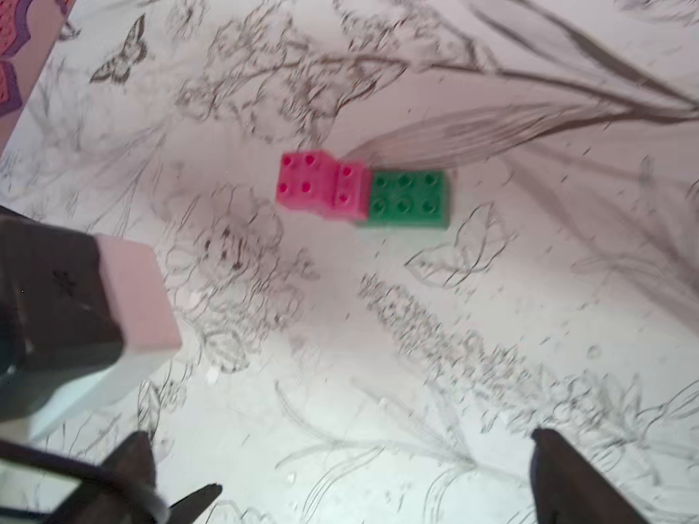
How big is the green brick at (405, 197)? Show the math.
Actual size ≈ 5.0 cm
Opposite edges: (370, 197), (448, 199)
Size in pixels = sqrt((448 - 370)^2 + (199 - 197)^2) = 78 px
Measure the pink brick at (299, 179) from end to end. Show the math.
Actual size ≈ 3.6 cm
Opposite edges: (279, 176), (335, 185)
Size in pixels = sqrt((335 - 279)^2 + (185 - 176)^2) = 57 px
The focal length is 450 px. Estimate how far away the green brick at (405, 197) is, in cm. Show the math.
Depth = focal length * actual size / size in pixels = 450 * 5.0 / 78 = 28.8 cm
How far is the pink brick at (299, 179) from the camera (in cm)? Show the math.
Depth = focal length * actual size / size in pixels = 450 * 3.6 / 57 = 28.4 cm
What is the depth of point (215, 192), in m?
0.383
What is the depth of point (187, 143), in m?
0.412
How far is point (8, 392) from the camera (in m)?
0.089
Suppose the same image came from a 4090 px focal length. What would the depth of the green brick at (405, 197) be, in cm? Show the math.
Depth = focal length * actual size / size in pixels = 4090 * 5.0 / 78 = 262.2 cm
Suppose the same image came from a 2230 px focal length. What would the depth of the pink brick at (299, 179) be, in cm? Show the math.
Depth = focal length * actual size / size in pixels = 2230 * 3.6 / 57 = 140.8 cm
